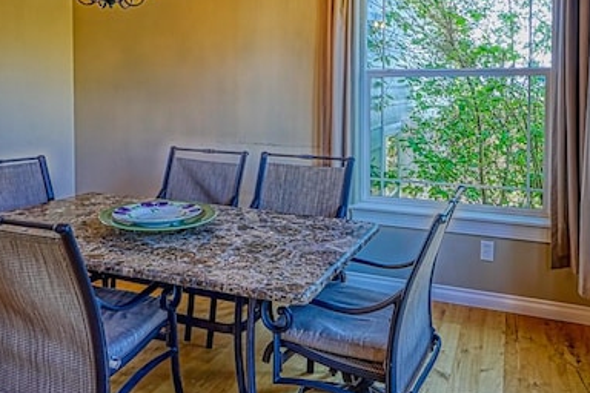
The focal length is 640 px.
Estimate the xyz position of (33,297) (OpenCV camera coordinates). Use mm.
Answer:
(-764, 293, 1833)

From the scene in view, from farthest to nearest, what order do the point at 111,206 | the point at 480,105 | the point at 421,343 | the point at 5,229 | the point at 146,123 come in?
the point at 146,123, the point at 480,105, the point at 111,206, the point at 421,343, the point at 5,229

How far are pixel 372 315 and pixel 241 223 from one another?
73 cm

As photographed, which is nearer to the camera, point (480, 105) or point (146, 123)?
point (480, 105)

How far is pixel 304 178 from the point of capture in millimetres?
3275

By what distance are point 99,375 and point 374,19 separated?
2.94m

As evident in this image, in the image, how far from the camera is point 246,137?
14.4 feet

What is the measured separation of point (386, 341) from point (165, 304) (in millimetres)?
793

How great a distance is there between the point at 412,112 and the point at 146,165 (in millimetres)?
1983

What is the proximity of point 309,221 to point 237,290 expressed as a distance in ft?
3.13

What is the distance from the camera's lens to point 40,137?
467 cm

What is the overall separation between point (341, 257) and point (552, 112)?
6.43 feet

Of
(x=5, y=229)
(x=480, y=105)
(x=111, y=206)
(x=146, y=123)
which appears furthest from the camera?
(x=146, y=123)

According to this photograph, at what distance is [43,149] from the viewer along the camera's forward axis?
470cm

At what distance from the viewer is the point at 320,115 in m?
4.09

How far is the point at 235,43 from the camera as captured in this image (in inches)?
171

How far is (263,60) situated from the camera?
14.0 feet

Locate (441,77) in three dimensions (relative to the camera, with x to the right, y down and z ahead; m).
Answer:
(0.87, -0.71, 3.93)

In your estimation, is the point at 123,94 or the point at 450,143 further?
the point at 123,94

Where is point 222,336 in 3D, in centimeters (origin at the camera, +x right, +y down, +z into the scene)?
(-39, 75, 338)

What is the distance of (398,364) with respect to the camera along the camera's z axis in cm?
200

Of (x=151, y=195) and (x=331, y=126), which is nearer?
(x=331, y=126)

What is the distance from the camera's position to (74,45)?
4.91 meters
